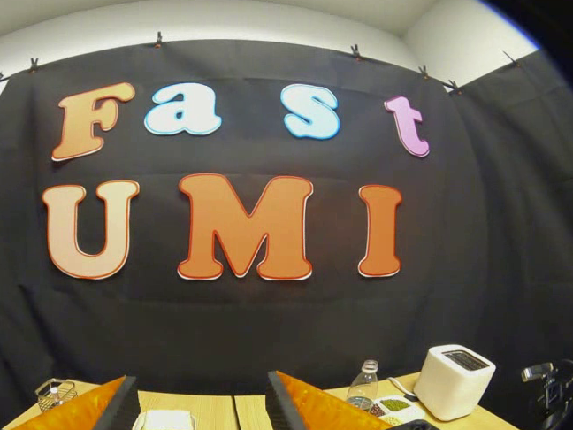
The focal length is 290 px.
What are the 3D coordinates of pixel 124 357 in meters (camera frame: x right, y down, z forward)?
(-0.398, 0.420, 0.542)

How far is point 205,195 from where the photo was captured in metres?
0.66

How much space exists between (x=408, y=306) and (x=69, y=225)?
3.254 ft

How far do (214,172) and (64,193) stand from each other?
425mm

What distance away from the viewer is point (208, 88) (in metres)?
0.76

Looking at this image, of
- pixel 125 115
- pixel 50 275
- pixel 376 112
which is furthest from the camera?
pixel 376 112

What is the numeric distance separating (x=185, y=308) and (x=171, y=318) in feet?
0.15

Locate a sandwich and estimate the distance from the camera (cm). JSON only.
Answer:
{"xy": [163, 427], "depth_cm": 33.9}

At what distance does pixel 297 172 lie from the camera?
72.5cm

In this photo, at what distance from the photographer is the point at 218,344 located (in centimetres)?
60.4

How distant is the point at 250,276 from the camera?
63.6 cm

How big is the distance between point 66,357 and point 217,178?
0.72 metres

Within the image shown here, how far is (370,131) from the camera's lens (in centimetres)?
81.8

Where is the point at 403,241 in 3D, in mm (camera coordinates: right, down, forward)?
(340, 72, 745)

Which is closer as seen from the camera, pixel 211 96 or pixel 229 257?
pixel 229 257

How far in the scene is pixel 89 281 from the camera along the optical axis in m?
0.55

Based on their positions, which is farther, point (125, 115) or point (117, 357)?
point (125, 115)

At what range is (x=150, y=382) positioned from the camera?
556 mm
